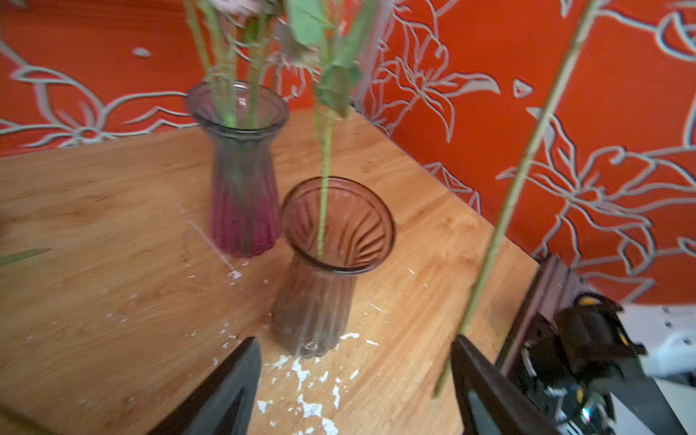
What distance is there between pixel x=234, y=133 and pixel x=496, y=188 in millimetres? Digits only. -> 662
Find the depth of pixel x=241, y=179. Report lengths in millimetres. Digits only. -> 292
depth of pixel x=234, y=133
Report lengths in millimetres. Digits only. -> 233
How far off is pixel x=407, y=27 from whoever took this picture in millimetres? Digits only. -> 690
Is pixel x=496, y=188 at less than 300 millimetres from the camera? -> No.
